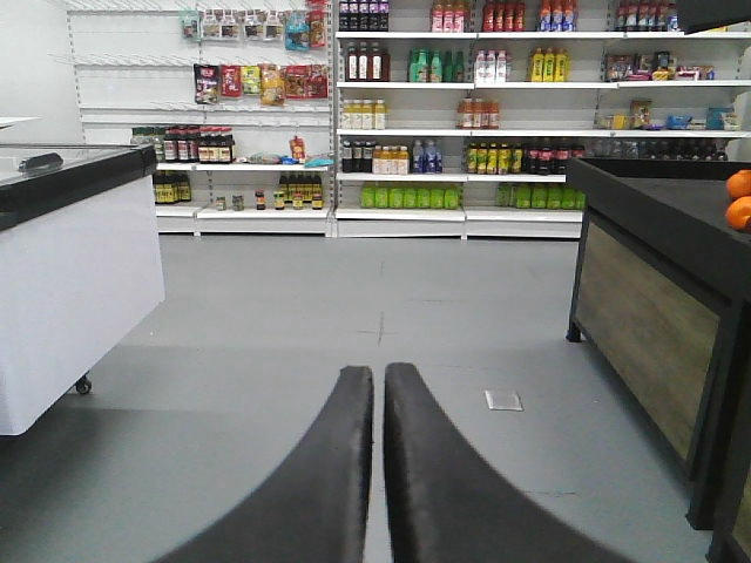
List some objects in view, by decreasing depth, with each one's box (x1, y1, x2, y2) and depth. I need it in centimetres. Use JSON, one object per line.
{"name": "green bottle", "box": [515, 183, 532, 209], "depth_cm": 405.2}
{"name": "snack bag", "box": [221, 66, 243, 97], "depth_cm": 400.1}
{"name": "snack bag", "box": [194, 65, 219, 104], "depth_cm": 399.8}
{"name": "green bottle", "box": [452, 50, 466, 83], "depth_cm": 391.4}
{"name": "green bottle", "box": [442, 50, 454, 82], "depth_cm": 386.3}
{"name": "yellow bottle", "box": [554, 49, 569, 82], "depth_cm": 375.1}
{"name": "yellow bottle", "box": [530, 48, 544, 82], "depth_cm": 374.4}
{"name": "yellow bottle", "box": [542, 48, 555, 82], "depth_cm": 373.6}
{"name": "orange fruit", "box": [726, 170, 751, 199], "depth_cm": 184.3}
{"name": "black produce stand", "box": [567, 158, 751, 529], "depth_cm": 158.2}
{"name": "white checkout counter", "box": [0, 144, 164, 435], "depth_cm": 142.5}
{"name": "orange fruit", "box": [725, 196, 751, 231], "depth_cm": 142.5}

